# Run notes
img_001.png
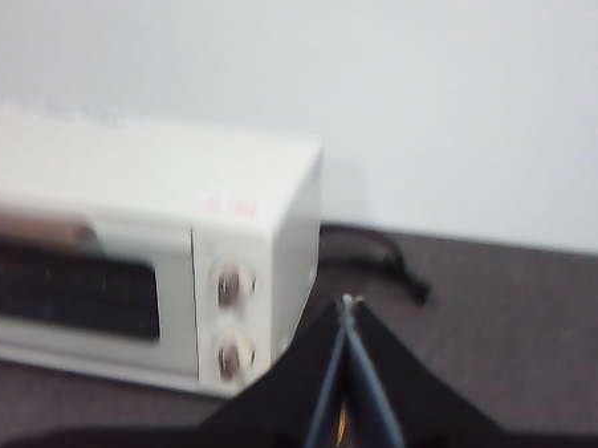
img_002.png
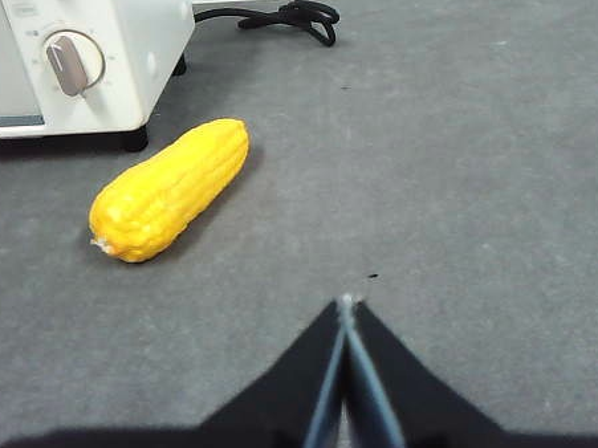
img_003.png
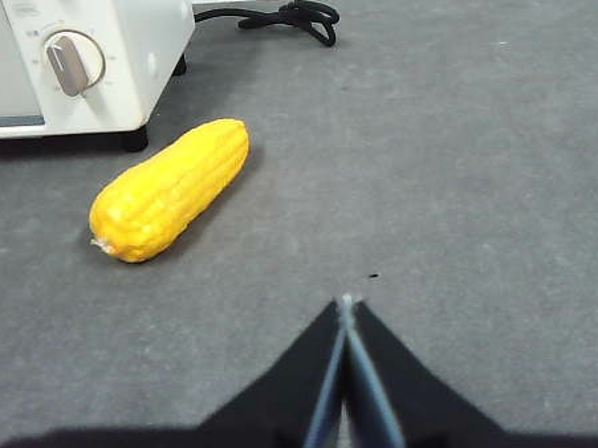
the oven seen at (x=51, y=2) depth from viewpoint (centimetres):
35.9
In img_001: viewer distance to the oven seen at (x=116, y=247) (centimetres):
49.4
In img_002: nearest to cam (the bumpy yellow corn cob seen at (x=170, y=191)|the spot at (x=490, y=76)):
bumpy yellow corn cob seen at (x=170, y=191)
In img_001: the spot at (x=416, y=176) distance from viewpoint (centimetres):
84.2
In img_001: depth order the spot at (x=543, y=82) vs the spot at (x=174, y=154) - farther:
spot at (x=543, y=82)
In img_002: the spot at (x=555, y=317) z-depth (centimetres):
27.9
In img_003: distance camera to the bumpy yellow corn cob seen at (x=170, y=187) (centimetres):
33.4
